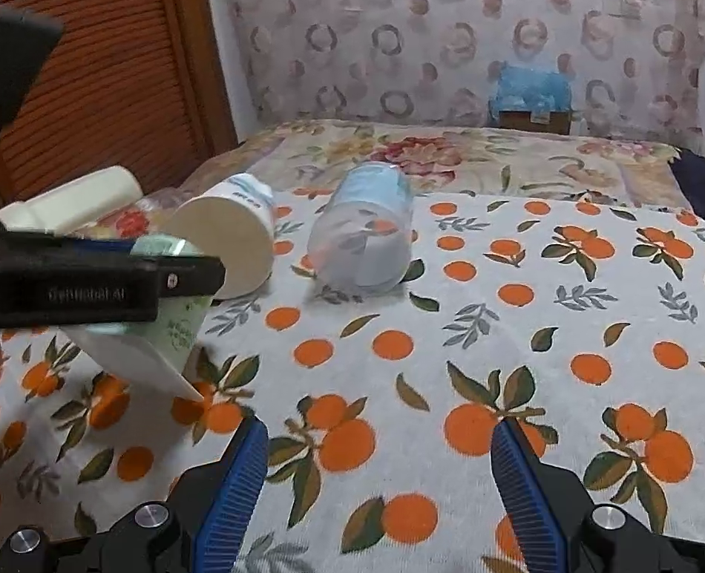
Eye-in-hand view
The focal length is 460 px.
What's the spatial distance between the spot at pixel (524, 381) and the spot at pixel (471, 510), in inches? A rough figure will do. A string stretched from the spot at pixel (524, 381) to the spot at pixel (471, 510) would measure 3 in.
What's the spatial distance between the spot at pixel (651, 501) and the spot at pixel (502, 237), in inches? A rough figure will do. A string stretched from the spot at pixel (651, 501) to the spot at pixel (502, 237) would measure 8 in.
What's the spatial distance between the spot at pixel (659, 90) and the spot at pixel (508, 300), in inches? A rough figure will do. A string stretched from the spot at pixel (659, 90) to the spot at pixel (508, 300) would measure 78 in.
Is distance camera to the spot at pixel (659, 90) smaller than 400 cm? yes
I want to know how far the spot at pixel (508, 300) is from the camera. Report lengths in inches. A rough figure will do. The spot at pixel (508, 300) appears at a camera distance of 10 in.
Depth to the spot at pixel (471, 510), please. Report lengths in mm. Looking through the camera, the spot at pixel (471, 510) is about 152 mm away.
